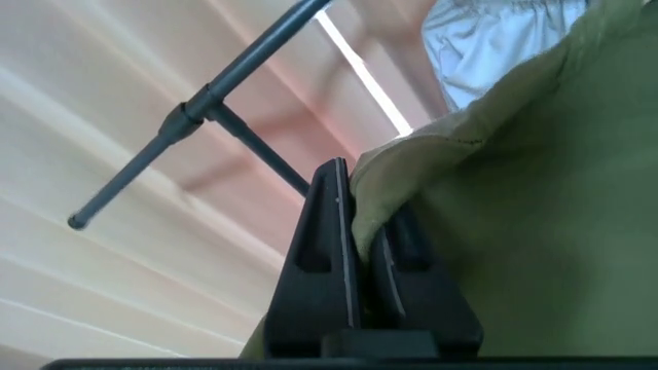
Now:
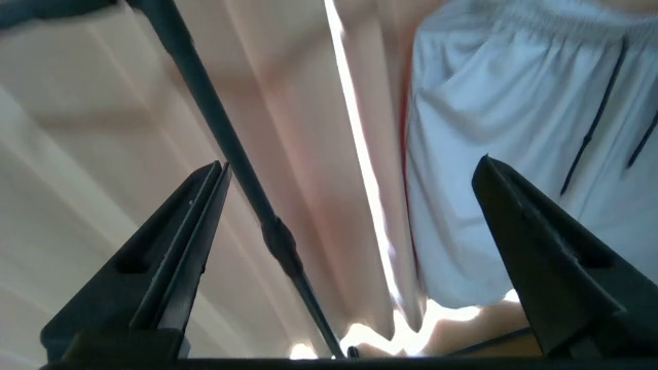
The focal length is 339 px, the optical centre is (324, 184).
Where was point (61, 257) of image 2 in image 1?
[221, 270]
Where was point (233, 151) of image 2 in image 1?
[293, 181]
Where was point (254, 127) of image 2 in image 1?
[320, 147]
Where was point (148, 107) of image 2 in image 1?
[244, 155]
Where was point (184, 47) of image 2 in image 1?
[241, 131]
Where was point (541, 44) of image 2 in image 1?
[527, 11]
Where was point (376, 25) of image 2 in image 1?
[381, 44]
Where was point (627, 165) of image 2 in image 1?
out of view
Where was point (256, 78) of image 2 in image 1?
[310, 110]
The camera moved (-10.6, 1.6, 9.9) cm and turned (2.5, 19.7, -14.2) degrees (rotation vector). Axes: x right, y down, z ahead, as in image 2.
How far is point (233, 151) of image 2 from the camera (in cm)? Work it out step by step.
Same point in image 1: (293, 181)
Lens distortion: small
With the camera's turn undone = (293, 181) rotated by (-2.5, -19.7, 14.2) degrees = (168, 173)
Disparity in x = 168 - 233 = -65 px
Pixels from centre = 168 - 324 = -156 px
Depth = (focal length * move right - pixels from centre * move ahead) / disparity = (339 * (-10.6) - (-156) * 9.9) / (-65) = (-3593.4 - (-1544.4)) / (-65) = -2049 / (-65) = 31.5 cm
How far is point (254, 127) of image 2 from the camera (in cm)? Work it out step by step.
Same point in image 1: (320, 147)
Lens distortion: small
With the camera's turn undone = (320, 147) rotated by (-2.5, -19.7, 14.2) degrees = (208, 145)
Disparity in x = 208 - 254 = -46 px
Pixels from centre = 208 - 324 = -116 px
Depth = (focal length * move right - pixels from centre * move ahead) / disparity = (339 * (-10.6) - (-116) * 9.9) / (-46) = (-3593.4 - (-1148.4)) / (-46) = -2445 / (-46) = 53.2 cm
